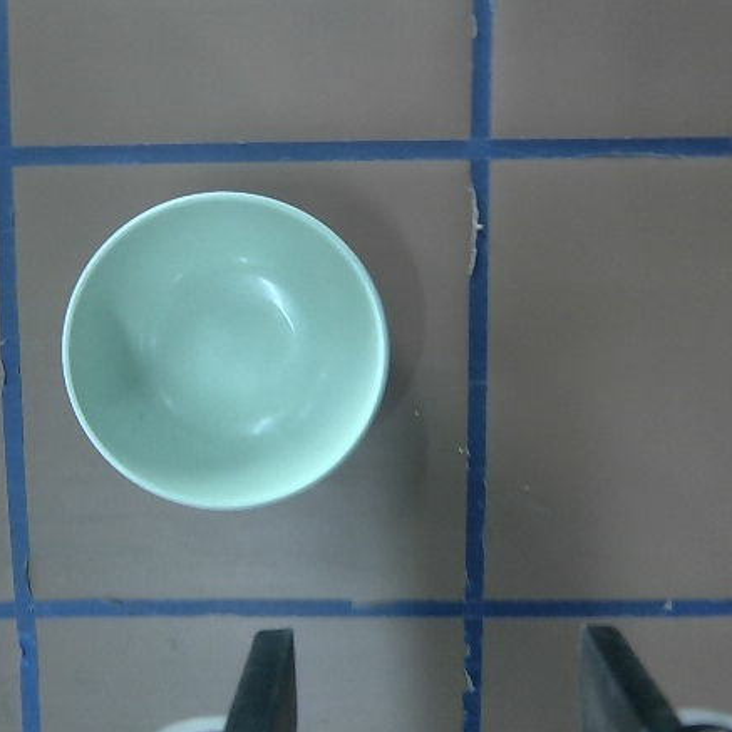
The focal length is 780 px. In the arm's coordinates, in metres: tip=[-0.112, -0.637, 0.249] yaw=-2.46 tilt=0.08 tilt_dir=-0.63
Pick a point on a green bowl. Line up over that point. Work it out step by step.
Green bowl: pixel (226, 337)
Going straight down, the gripper lands at: (412, 480)
Offset right in the picture ~ -0.093 m
Offset up in the picture ~ 0.077 m
Picture right, in the arm's axes = (cos(yaw), sin(yaw)) = (cos(-2.46), sin(-2.46)) = (-0.777, -0.630)
Picture up, in the arm's axes = (-sin(yaw), cos(yaw)) = (0.630, -0.777)
Move = offset right * picture right + offset up * picture up = -0.093 * (-0.777, -0.630) + 0.077 * (0.630, -0.777) = (0.121, -0.001) m
Target = tip + move = (-0.112, -0.637) + (0.121, -0.001) = (0.009, -0.638) m
Distance to move = sqrt(0.121**2 + (-0.001)**2) = 0.121 m
Lined up to begin with (within 0.02 m)? 0.121 >= 0.02, so no
